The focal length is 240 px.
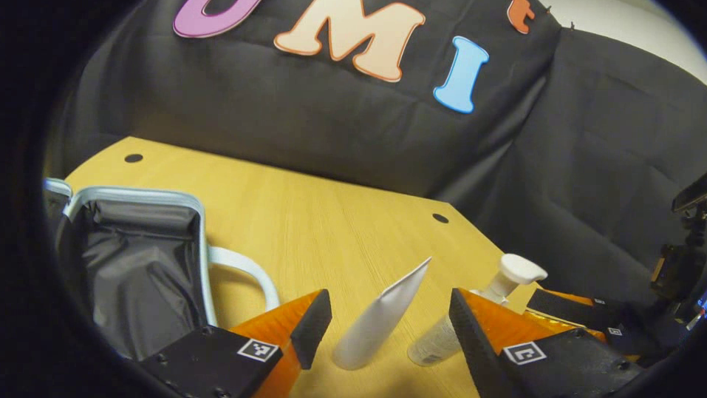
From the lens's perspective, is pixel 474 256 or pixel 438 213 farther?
pixel 438 213

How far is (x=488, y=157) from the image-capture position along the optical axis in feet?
2.514

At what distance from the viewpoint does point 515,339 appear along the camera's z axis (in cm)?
6.5

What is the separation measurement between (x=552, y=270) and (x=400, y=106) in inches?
33.34

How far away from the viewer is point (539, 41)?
0.514m

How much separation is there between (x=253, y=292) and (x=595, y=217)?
102.1 centimetres

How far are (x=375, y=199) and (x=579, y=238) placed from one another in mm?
768

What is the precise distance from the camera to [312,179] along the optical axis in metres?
0.630

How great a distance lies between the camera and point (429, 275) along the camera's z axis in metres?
0.389

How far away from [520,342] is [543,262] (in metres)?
0.846

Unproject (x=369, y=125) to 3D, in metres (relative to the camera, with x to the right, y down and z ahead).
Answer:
(0.037, -0.224, 0.606)

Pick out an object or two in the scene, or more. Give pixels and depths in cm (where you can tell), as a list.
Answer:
- white tube (380,317): 14.3 cm
- white pump bottle (506,280): 13.3 cm
- small suitcase (136,258)
- wooden table (306,213): 46.5 cm

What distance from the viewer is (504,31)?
494 mm

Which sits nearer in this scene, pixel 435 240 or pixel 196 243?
pixel 196 243

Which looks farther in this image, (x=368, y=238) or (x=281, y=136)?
(x=281, y=136)

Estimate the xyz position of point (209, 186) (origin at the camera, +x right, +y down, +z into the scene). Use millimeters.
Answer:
(-300, -26, 422)

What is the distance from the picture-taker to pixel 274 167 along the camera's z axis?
2.044ft

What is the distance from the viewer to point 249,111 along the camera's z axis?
20.28 inches
